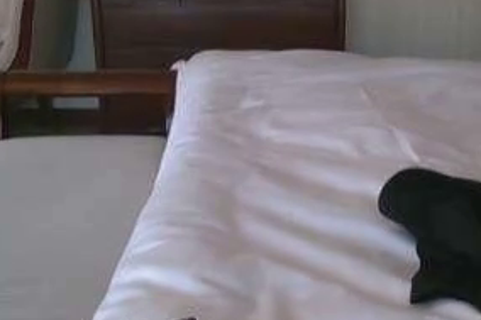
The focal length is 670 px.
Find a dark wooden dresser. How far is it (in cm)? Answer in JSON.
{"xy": [165, 7], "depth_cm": 299.7}
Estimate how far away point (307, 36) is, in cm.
310.6
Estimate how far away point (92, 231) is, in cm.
102.4
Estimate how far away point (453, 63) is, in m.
1.516
